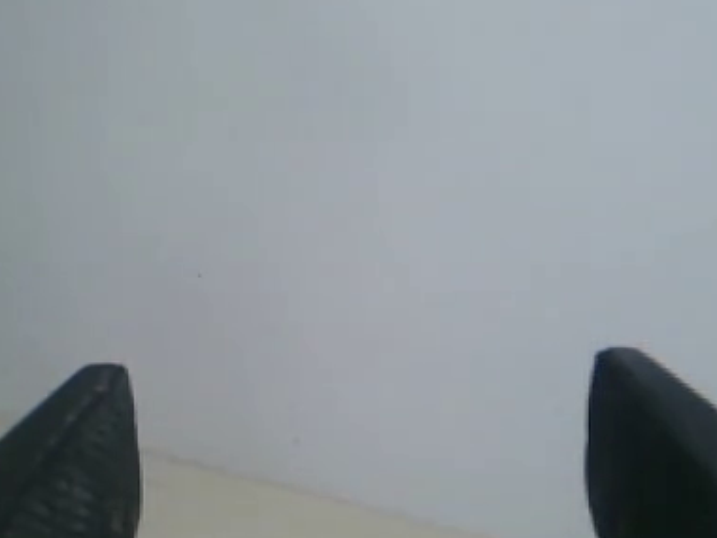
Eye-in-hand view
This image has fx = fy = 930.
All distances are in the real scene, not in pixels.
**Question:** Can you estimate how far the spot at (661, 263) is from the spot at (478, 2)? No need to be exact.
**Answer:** Close to 214 mm.

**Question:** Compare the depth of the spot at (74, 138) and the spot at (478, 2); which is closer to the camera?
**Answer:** The nearer one is the spot at (478, 2).

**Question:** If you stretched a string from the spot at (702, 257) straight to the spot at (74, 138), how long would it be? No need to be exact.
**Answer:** I'd say 449 mm.

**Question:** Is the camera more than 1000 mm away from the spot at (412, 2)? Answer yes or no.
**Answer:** No

